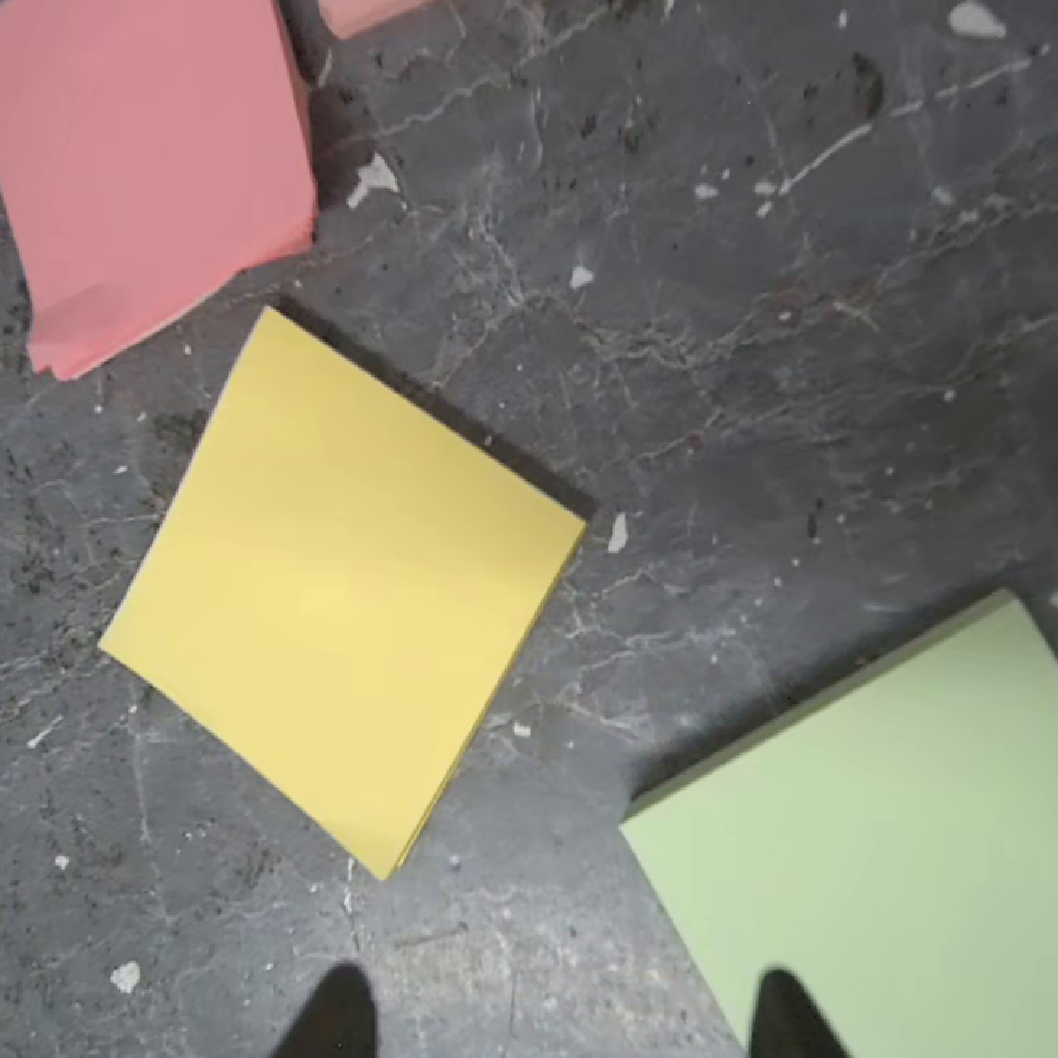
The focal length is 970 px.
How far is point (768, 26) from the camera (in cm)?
17.4
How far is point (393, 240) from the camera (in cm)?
19.3
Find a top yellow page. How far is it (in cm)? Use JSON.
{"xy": [357, 554], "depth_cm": 19.5}
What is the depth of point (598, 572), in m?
0.185
